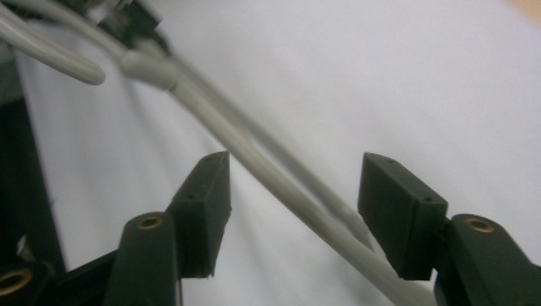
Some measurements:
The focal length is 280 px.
What's the as-the-crow-flies distance from point column 484, row 207 to point column 351, row 230 (inches)? 4.3 inches
Which one is deeper in the image, point column 190, row 221 or point column 351, row 230? point column 351, row 230
Looking at this photo, is point column 326, row 29 farther from the camera than point column 198, row 269? Answer yes or no. yes
Tell me the distance between the camera and point column 484, row 207. (in inches) 8.6 inches
